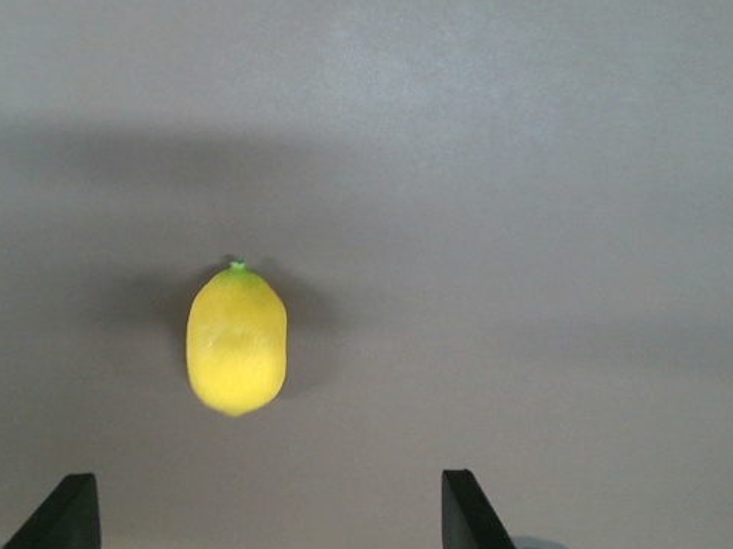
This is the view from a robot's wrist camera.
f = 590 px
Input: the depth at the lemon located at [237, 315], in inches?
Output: approximately 12.6 in
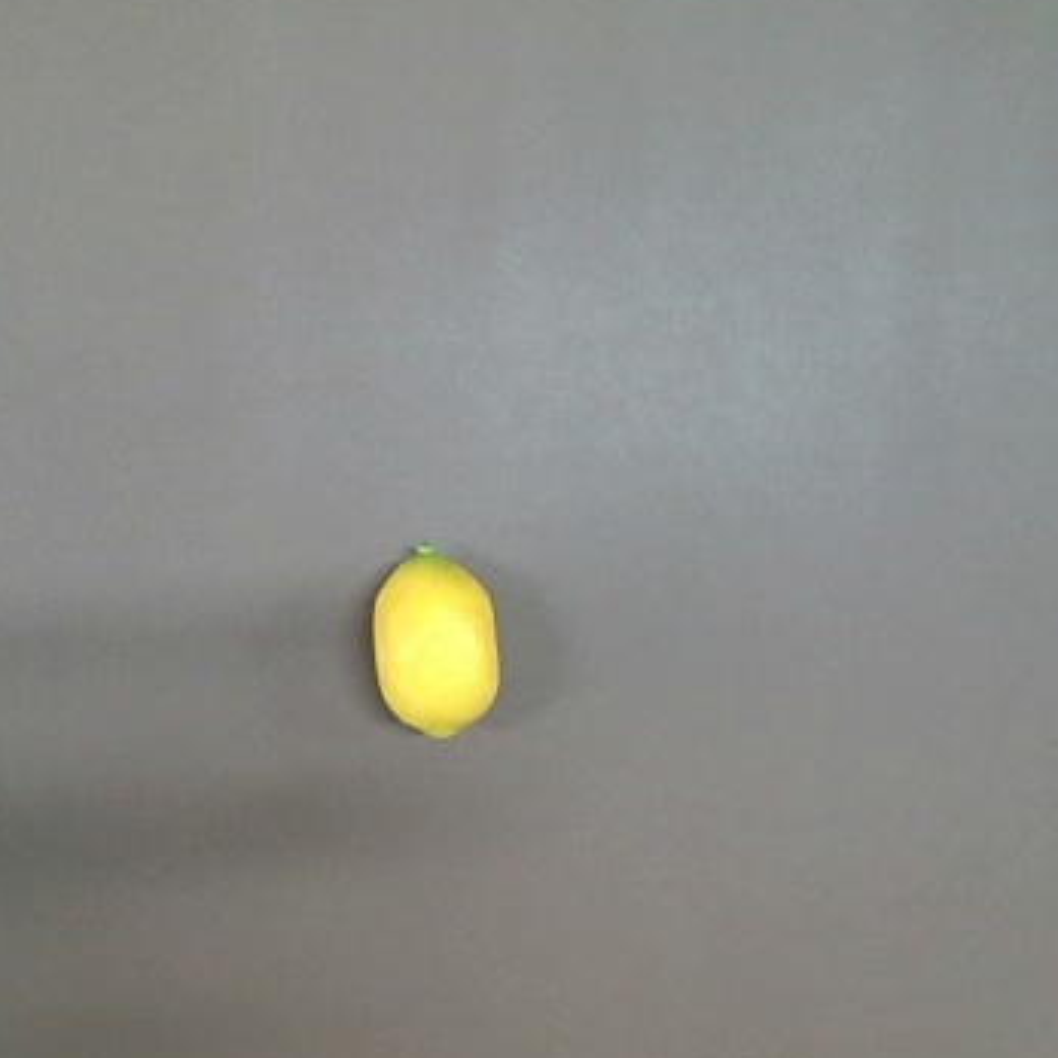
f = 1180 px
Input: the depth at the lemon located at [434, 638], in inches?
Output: approximately 21.4 in
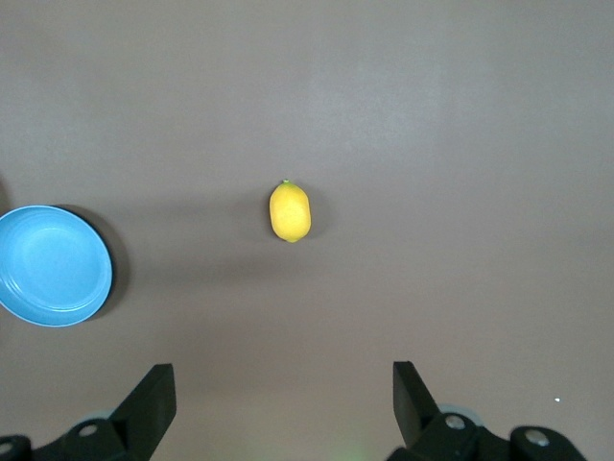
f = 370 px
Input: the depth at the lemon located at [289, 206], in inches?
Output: approximately 20.6 in
